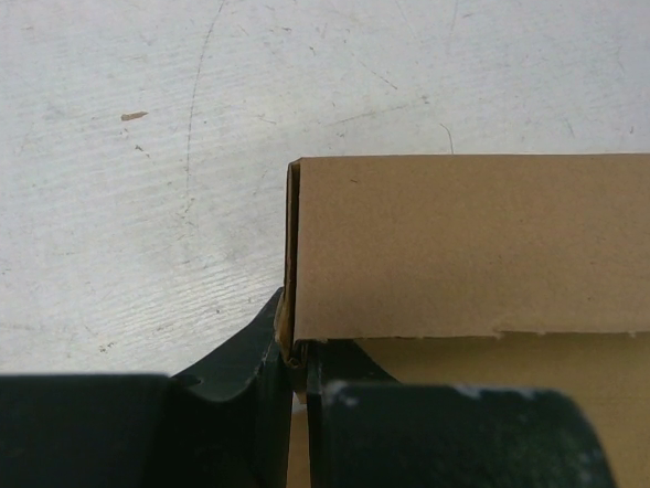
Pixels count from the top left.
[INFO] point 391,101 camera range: 22 cm.
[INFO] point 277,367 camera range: 8 cm.
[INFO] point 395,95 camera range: 23 cm.
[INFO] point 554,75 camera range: 24 cm.
